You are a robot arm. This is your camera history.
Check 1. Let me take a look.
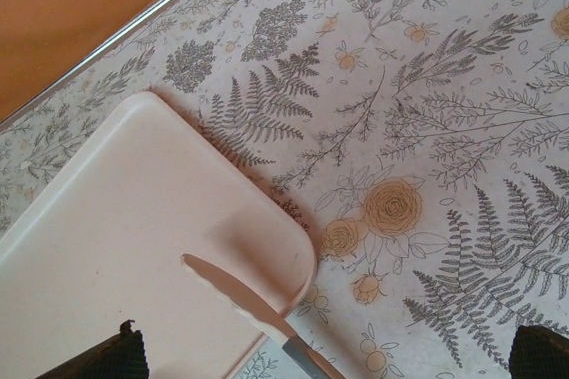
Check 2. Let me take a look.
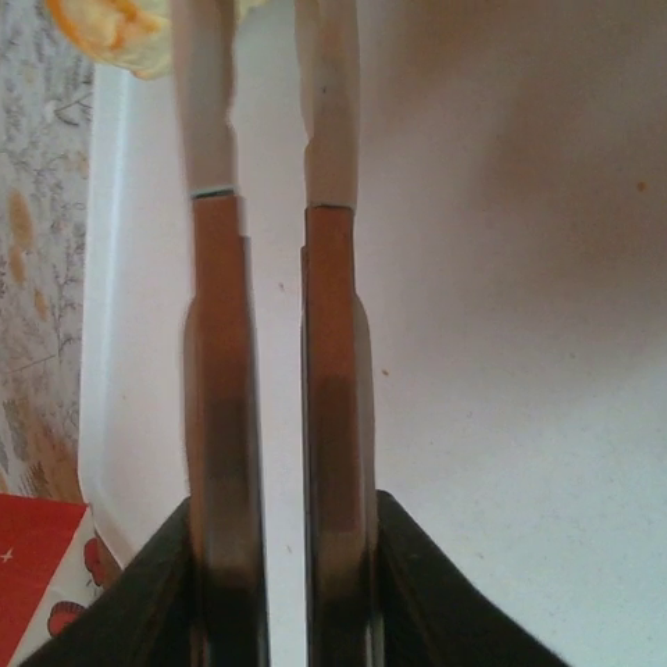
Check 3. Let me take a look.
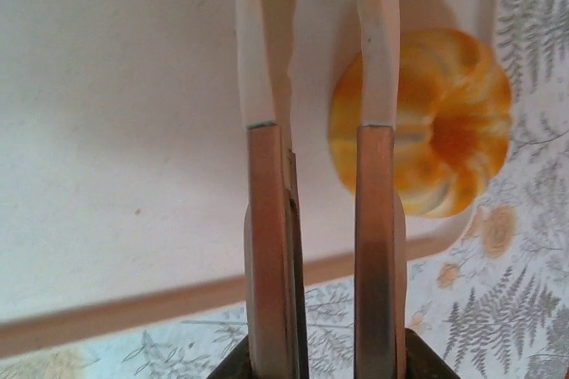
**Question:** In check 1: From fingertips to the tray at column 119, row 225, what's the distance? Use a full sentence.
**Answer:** The tray at column 119, row 225 lies roughly 30.0 cm from the fingertips.

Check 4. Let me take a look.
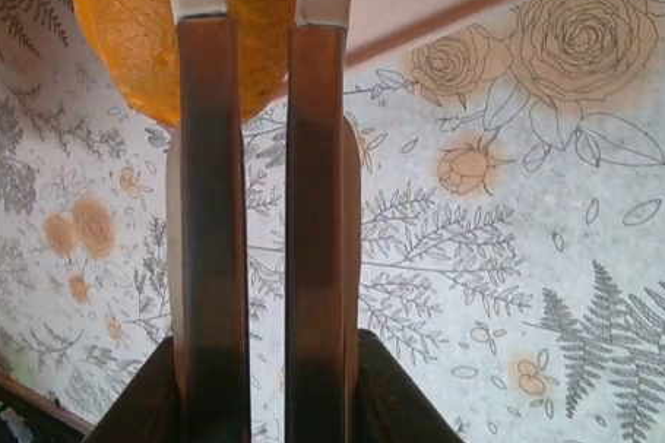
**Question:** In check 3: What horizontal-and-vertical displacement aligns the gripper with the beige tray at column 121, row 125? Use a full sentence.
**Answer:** To point right at the beige tray at column 121, row 125, I need to shift 7.6 cm left and 3.8 cm up.

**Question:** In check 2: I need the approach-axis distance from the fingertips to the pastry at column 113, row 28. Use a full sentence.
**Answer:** Ignoring sideways offset, the pastry at column 113, row 28 is ahead of the fingertips along the approach axis by 10.5 cm.

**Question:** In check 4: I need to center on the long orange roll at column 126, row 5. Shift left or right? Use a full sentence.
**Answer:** For alignment with the long orange roll at column 126, row 5, the direction of travel is left.

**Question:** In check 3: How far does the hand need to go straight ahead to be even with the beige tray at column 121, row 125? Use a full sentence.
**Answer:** The beige tray at column 121, row 125 lies ahead of the gripper tips, along the gripper axis, by 7.1 cm.

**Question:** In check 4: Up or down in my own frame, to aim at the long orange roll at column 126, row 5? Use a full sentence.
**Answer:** In the wrist camera image, pointing straight at the long orange roll at column 126, row 5 requires the gripper to move up.

